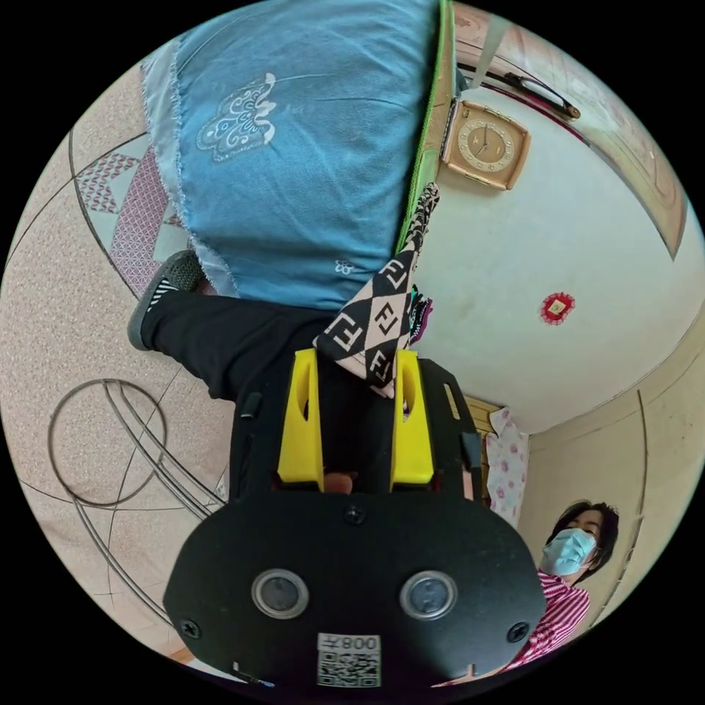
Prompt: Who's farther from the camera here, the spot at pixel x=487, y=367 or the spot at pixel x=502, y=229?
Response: The spot at pixel x=487, y=367 is the more distant one.

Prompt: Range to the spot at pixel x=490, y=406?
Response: It's 215.2 centimetres away.

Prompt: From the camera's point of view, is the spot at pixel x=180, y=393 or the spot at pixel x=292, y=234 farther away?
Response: The spot at pixel x=180, y=393, I'd say.

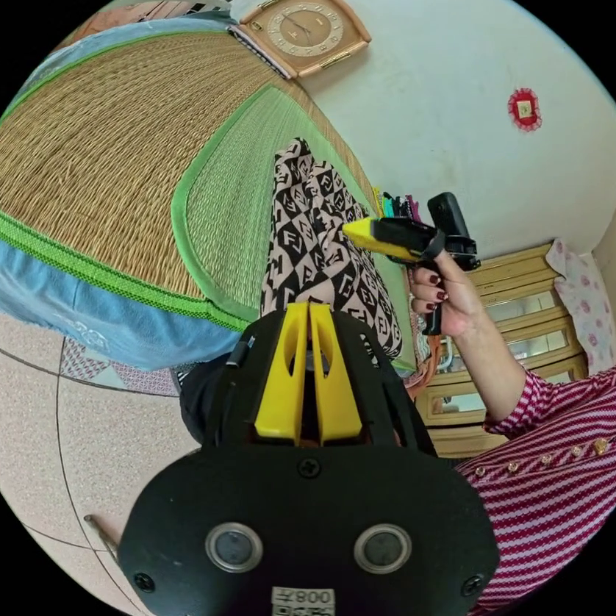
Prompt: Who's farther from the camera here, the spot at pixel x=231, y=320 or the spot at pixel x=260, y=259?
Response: The spot at pixel x=260, y=259 is the more distant one.

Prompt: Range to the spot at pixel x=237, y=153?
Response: It's 24.4 centimetres away.

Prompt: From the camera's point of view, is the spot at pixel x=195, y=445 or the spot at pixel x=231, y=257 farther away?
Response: The spot at pixel x=195, y=445, I'd say.

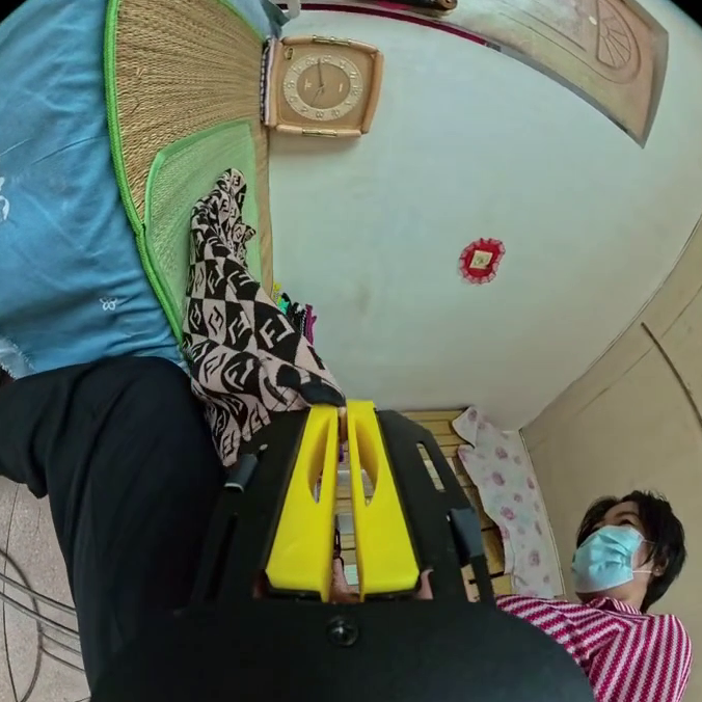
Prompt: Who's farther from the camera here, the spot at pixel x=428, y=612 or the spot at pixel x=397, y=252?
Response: The spot at pixel x=397, y=252 is the more distant one.

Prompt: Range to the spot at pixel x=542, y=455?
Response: It's 272.4 centimetres away.

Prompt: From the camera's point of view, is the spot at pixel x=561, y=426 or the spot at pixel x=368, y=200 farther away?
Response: The spot at pixel x=561, y=426, I'd say.

